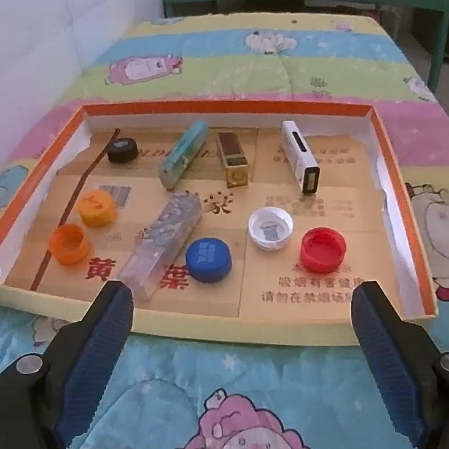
Operator: Tracing a straight line with your finger from the red cap at pixel (x=321, y=249) toward the blue cap at pixel (x=209, y=258), do you move right or left?
A) right
B) left
Robot: B
Operator: If a flashlight at the red cap at pixel (x=321, y=249) were aimed straight at the blue cap at pixel (x=209, y=258), which way across the photo would its beam point, left or right?
A) right
B) left
Robot: B
